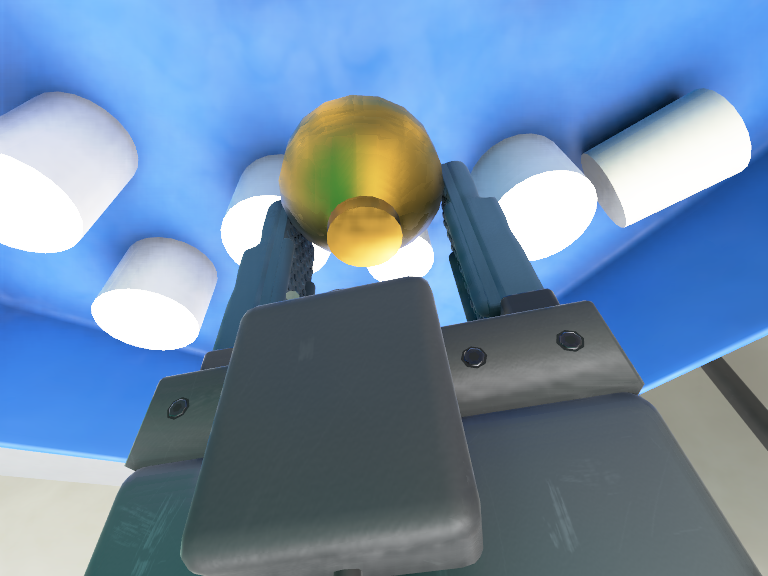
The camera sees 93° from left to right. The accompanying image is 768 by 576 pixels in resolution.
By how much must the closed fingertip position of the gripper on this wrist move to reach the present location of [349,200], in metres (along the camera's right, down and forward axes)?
(-0.005, 0.007, -0.044)

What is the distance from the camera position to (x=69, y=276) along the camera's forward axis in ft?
0.967

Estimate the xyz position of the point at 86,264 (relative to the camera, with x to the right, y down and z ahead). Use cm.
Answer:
(-23.5, -1.9, 28.8)

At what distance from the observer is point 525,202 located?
21.8 cm

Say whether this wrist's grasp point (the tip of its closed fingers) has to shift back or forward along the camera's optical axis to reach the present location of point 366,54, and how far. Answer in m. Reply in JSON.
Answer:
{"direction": "forward", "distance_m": 0.046}

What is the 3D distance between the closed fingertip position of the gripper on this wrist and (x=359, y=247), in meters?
0.042

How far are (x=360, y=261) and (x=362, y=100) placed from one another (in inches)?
2.07

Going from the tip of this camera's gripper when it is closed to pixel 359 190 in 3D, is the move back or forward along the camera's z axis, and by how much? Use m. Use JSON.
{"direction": "back", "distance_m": 0.044}

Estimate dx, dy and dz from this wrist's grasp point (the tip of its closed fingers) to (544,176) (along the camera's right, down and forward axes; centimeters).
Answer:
(9.6, -3.0, 5.1)

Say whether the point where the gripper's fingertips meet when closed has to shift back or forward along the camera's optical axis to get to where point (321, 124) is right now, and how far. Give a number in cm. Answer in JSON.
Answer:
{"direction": "back", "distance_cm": 4.1}

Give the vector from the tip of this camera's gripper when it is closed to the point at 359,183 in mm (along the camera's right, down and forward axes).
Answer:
(-2, 1, -44)

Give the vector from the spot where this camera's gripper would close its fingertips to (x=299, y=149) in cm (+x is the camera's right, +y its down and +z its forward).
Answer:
(-2.2, -1.1, -3.8)

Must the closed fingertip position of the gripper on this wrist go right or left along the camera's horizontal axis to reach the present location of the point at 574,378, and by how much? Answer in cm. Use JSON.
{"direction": "right", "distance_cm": 3.8}

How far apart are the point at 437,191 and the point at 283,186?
0.178 feet

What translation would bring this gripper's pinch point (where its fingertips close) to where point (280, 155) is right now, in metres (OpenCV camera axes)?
(-0.061, -0.053, 0.081)

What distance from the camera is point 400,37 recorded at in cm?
19.6

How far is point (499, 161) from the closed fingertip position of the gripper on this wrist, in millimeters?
119

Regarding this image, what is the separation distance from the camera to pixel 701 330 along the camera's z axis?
0.824 feet

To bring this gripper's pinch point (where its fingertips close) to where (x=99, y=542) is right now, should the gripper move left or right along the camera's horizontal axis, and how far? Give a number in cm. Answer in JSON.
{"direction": "left", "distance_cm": 4.1}

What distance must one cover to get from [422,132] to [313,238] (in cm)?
5.3
